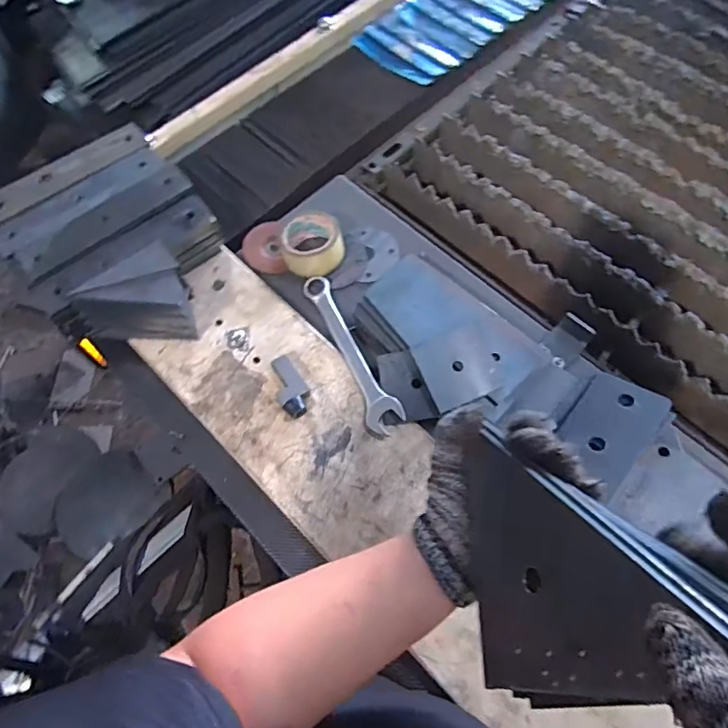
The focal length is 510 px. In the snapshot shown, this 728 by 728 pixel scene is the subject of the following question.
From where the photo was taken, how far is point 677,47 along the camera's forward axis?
3.566ft

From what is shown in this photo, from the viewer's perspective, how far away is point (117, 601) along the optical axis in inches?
53.10

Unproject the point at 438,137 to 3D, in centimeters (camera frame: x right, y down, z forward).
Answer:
(14.4, -44.0, 98.5)

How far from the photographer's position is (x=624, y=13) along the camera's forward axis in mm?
1115

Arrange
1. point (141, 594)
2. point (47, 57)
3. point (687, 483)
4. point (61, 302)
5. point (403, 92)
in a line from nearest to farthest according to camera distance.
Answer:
1. point (687, 483)
2. point (61, 302)
3. point (403, 92)
4. point (141, 594)
5. point (47, 57)

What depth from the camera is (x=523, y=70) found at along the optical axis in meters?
1.05

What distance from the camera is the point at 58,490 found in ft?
4.90

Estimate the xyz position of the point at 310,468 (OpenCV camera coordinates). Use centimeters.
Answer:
(-7.1, 14.0, 68.0)

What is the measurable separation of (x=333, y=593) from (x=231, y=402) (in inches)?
15.70

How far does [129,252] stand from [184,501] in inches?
36.18

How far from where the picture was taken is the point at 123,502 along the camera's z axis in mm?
1475

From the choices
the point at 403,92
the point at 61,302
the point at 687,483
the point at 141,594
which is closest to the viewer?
the point at 687,483

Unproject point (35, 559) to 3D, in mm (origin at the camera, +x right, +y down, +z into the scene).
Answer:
(-919, 547, 1421)

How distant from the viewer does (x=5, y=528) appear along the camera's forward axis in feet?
4.78

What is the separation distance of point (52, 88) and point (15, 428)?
1.65 meters

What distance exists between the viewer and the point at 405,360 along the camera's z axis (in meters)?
0.71

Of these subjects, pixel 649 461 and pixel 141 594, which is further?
pixel 141 594

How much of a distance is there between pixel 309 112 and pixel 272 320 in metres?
0.50

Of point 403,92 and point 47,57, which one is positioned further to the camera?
point 47,57

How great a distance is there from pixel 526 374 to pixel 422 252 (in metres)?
0.28

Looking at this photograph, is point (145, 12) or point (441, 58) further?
point (145, 12)

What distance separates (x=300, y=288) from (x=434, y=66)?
58.7cm

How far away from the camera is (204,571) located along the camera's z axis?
54.88 inches
